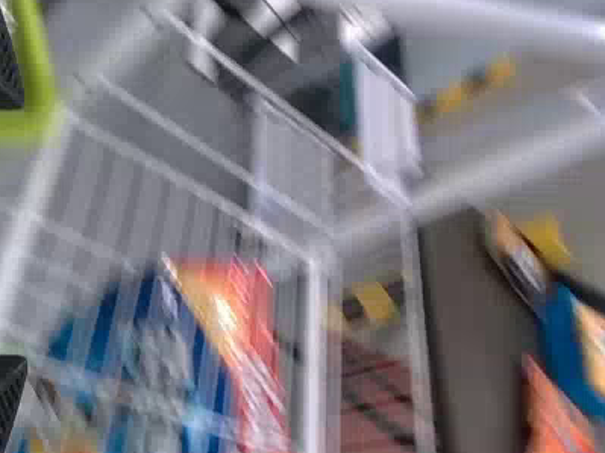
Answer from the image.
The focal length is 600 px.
In camera coordinates, point (170, 56) has a depth of 195.7 cm.
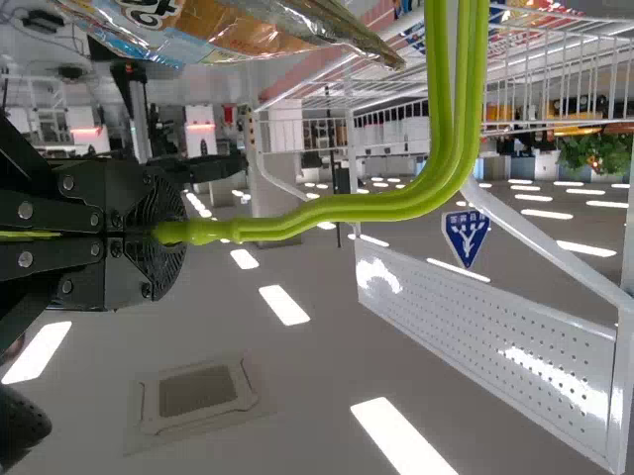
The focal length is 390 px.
In camera coordinates, point (54, 179) has a depth of 12.8 cm.
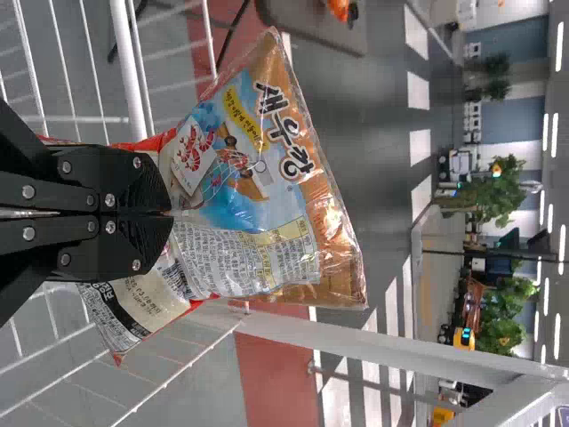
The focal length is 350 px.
In camera coordinates, point (112, 296) has a depth of 20.8 cm.
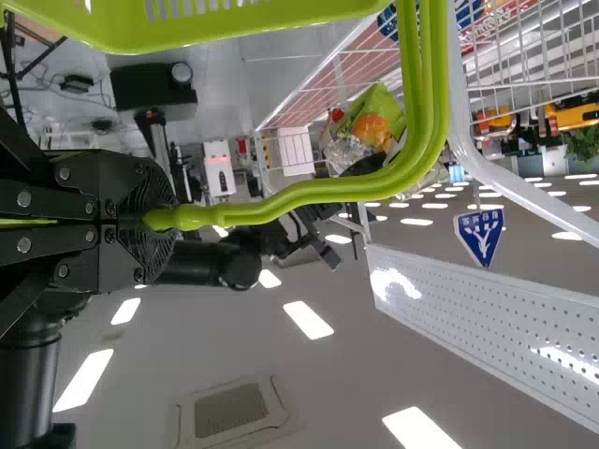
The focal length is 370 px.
In camera coordinates, point (246, 24) has a depth of 29.5 cm.
